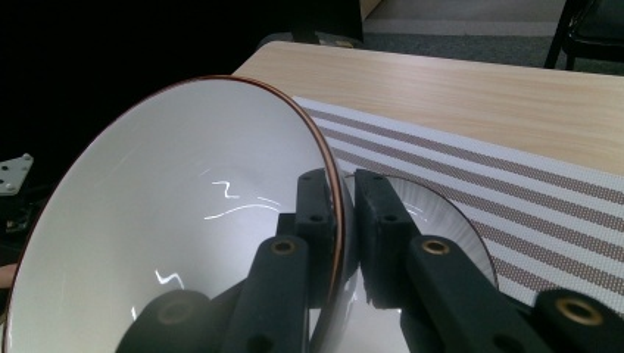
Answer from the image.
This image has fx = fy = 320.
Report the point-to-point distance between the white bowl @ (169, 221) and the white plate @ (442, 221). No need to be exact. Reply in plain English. The direct distance between the white bowl @ (169, 221) and the white plate @ (442, 221) works out to 19 cm.
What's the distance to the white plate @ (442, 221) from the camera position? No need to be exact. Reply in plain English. The white plate @ (442, 221) has a depth from the camera of 24 cm.
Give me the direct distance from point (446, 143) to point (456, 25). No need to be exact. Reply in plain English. Point (446, 143) and point (456, 25) are 148 cm apart.
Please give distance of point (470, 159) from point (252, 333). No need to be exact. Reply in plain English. Between point (470, 159) and point (252, 333), the distance is 29 cm.
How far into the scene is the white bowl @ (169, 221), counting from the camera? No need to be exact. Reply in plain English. The distance from the camera to the white bowl @ (169, 221) is 19 cm.
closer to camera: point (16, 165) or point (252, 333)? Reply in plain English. Of point (16, 165) and point (252, 333), the shallower in depth is point (252, 333).
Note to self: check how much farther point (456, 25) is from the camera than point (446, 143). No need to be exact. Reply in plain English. Point (456, 25) is more remote from the camera than point (446, 143) by 120 cm.
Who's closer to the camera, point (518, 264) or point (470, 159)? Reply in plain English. Of point (518, 264) and point (470, 159), the camera is closer to point (518, 264).
